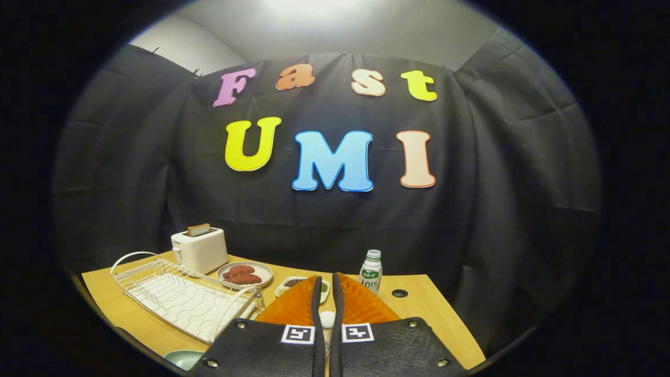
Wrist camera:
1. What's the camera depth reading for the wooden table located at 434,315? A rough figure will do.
Somewhere near 0.34 m.
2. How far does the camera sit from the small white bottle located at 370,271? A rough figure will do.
I'd say 0.42 m.
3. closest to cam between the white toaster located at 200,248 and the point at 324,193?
The white toaster located at 200,248 is closer to the camera.
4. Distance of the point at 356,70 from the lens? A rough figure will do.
That's 0.80 m.
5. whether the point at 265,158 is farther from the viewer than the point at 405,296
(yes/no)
Yes
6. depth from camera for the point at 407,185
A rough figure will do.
Roughly 0.76 m from the viewpoint.
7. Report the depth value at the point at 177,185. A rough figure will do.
Estimated at 0.79 m.
